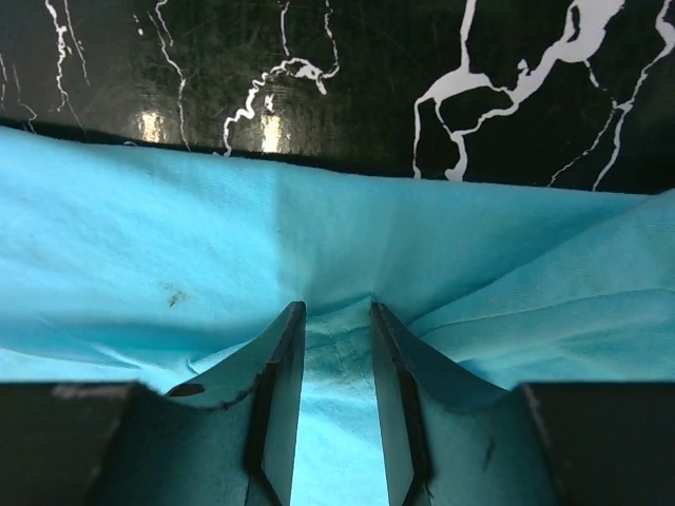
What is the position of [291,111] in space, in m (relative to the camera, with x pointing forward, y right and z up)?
(0.128, -0.016, 0.045)

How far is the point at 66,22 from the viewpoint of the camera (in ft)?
0.430

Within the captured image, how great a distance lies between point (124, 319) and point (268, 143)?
0.104m

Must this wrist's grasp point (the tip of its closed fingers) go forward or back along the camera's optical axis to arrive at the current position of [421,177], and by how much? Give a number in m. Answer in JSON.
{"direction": "back", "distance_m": 0.021}

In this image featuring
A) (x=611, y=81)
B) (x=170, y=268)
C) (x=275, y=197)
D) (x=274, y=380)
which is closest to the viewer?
(x=274, y=380)

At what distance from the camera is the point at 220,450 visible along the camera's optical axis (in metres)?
0.053

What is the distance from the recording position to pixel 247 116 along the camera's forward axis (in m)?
0.132

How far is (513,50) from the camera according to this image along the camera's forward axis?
0.108 metres

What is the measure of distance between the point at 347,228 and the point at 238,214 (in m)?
0.038

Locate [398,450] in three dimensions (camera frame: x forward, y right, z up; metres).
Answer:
(0.084, 0.011, -0.039)

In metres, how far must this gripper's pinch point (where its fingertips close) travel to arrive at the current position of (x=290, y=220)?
0.037

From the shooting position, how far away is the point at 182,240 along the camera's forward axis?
153 millimetres

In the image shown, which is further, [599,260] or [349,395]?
[349,395]

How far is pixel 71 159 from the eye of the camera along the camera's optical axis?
146 millimetres

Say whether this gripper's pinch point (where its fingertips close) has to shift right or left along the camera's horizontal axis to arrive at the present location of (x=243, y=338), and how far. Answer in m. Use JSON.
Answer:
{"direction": "left", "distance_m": 0.038}

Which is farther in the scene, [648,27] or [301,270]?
[301,270]

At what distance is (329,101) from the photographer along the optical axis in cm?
12.4

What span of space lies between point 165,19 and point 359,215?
0.084m

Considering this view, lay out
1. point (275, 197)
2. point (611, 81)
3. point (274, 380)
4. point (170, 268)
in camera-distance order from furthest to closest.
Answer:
point (170, 268) > point (275, 197) > point (611, 81) > point (274, 380)

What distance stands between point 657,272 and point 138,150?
0.552ft

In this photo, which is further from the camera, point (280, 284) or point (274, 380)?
point (280, 284)

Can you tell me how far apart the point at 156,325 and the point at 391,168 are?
0.120 m

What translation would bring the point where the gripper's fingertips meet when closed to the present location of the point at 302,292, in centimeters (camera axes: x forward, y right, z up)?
(0.3, -1.3, 0.7)

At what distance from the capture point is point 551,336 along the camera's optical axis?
0.129m

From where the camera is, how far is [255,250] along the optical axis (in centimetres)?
14.8

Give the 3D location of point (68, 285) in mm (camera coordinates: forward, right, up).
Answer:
(176, -118, -12)

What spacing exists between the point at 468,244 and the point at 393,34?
6.5 cm
